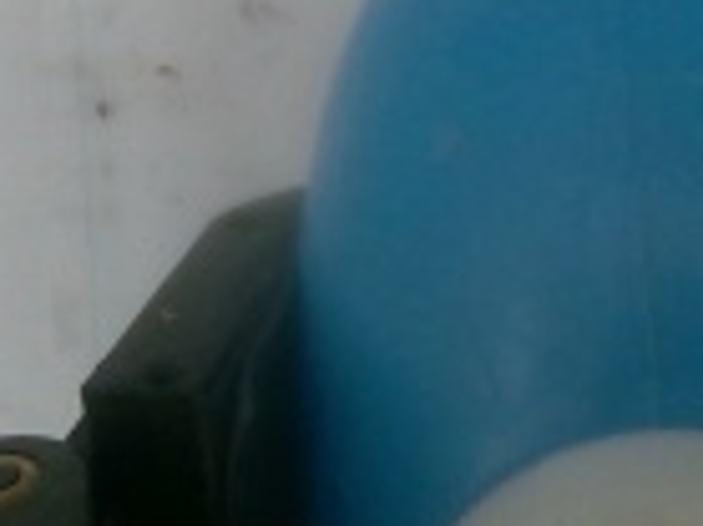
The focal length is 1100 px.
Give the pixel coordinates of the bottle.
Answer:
(639, 139)

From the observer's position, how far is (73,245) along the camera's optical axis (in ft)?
0.848

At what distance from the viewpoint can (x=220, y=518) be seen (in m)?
0.078

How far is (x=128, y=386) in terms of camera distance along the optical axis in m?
0.076

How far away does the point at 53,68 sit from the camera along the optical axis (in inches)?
9.74

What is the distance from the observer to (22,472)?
0.076 meters

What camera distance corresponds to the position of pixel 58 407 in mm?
271

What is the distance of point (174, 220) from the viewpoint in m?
0.251

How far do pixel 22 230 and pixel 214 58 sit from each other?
61 millimetres

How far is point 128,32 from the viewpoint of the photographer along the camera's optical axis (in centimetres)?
24.1

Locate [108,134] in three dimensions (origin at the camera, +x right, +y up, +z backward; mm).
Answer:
(-52, 28, -249)

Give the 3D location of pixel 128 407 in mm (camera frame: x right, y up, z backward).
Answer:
(-14, -9, -76)
